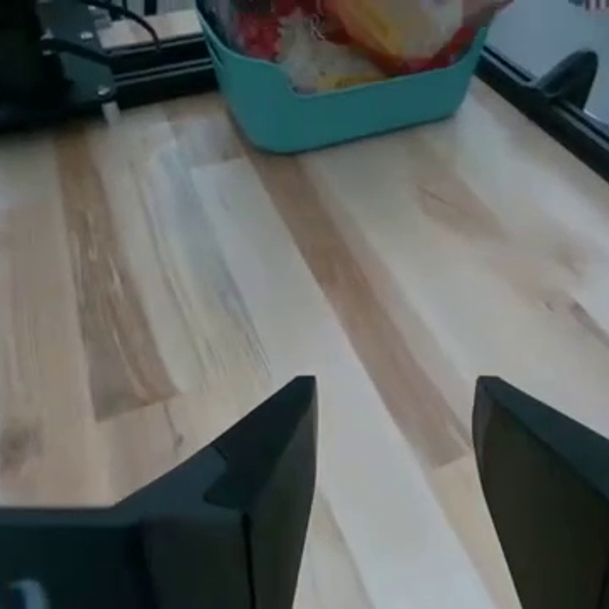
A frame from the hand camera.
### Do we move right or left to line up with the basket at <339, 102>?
That's left.

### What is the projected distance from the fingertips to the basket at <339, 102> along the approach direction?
About 31.0 cm, forward only.

